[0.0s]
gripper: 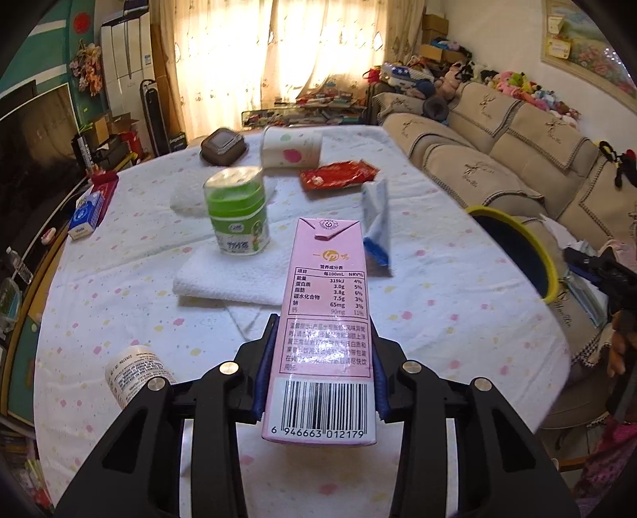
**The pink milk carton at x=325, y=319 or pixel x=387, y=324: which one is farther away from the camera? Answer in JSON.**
{"result": "pixel x=387, y=324"}

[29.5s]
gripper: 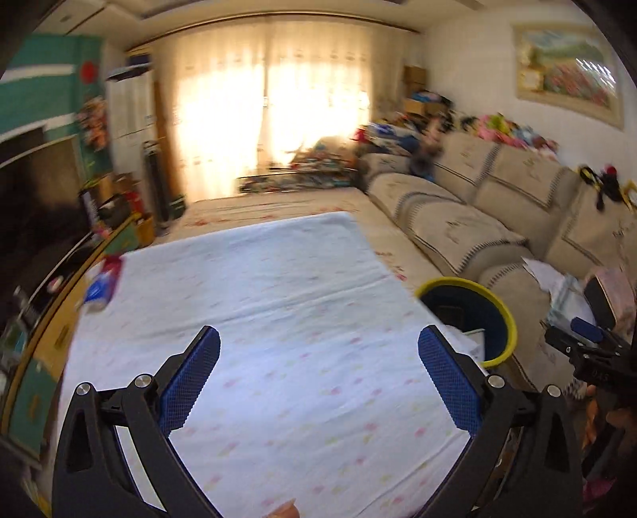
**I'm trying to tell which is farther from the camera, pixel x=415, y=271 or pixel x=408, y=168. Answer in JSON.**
{"result": "pixel x=408, y=168"}

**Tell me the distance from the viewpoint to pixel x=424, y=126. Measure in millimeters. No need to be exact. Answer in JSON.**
{"result_mm": 2145}

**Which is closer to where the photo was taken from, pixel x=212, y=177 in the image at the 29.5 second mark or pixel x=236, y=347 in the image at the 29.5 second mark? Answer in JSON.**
{"result": "pixel x=236, y=347 in the image at the 29.5 second mark"}

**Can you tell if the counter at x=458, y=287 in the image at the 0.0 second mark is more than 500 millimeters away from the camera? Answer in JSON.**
{"result": false}

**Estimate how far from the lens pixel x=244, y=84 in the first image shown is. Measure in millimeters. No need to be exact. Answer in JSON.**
{"result_mm": 2047}

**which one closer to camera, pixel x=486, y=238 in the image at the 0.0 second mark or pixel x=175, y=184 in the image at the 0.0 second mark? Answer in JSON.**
{"result": "pixel x=486, y=238 in the image at the 0.0 second mark"}

